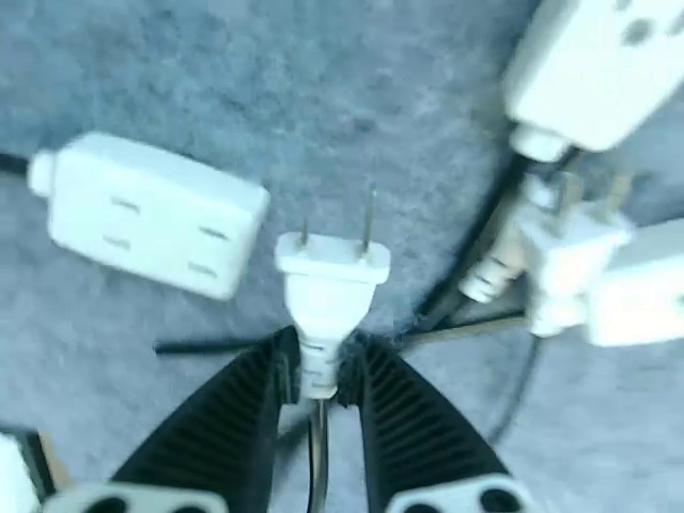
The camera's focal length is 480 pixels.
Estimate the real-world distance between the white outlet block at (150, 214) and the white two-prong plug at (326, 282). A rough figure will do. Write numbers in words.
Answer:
Two inches
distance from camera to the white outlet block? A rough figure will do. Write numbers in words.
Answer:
Five inches
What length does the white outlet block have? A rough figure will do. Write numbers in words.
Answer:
Two inches
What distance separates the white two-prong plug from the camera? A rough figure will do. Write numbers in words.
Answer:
Four inches
